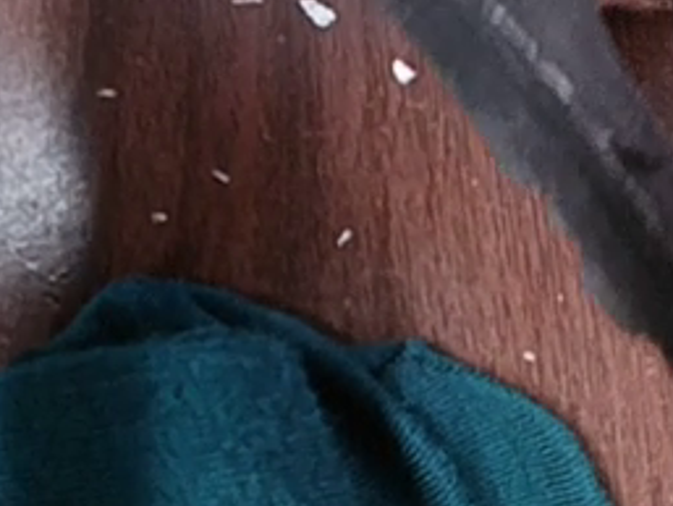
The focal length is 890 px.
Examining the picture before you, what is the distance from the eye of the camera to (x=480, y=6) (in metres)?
0.068

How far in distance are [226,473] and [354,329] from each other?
41mm

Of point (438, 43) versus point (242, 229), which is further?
point (242, 229)

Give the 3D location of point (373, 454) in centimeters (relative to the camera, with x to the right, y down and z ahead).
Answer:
(0.4, 2.3, 10.3)

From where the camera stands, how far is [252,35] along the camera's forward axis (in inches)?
4.95

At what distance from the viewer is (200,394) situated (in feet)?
0.264

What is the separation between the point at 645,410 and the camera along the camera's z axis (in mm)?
112

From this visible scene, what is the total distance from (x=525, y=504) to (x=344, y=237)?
0.042 m

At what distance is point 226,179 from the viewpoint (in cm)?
12.2

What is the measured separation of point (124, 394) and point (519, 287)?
2.27 inches

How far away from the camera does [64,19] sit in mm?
129

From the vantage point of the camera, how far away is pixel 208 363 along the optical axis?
0.082 metres

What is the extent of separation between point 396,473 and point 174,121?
2.27 inches

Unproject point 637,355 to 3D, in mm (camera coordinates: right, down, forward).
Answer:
(40, 13, 114)

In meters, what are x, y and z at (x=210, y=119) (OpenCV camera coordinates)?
(-0.017, -0.019, 0.124)

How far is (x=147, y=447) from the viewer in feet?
0.257

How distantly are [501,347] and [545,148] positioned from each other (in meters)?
0.050

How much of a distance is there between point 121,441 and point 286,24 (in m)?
0.070

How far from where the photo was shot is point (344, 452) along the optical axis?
4.01 inches
